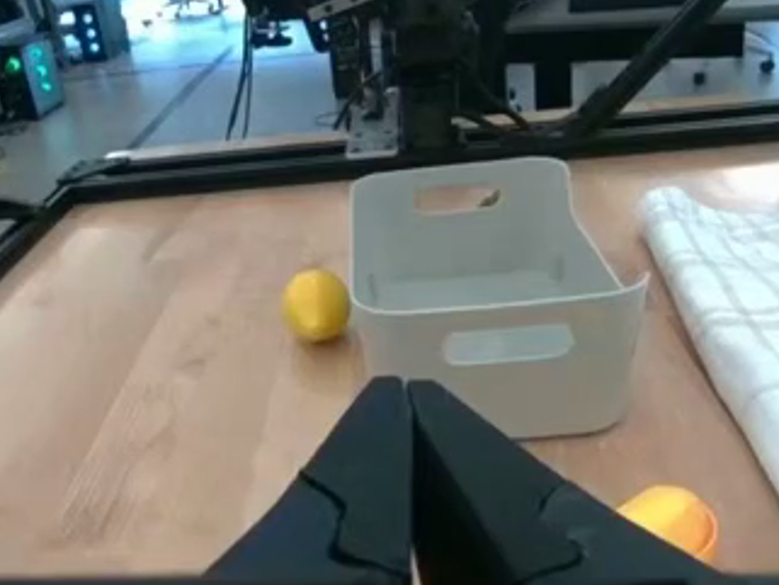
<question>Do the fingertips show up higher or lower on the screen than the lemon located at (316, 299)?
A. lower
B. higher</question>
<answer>A.</answer>
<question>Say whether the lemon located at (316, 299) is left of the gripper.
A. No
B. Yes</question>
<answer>B.</answer>
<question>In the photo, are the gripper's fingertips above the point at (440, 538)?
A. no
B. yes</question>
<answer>B.</answer>
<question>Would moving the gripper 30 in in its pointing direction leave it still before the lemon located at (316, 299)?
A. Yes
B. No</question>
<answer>B.</answer>
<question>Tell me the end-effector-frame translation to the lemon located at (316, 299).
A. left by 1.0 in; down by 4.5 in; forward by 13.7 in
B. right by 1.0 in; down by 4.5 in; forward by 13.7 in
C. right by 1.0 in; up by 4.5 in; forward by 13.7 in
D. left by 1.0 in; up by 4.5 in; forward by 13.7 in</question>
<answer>A.</answer>
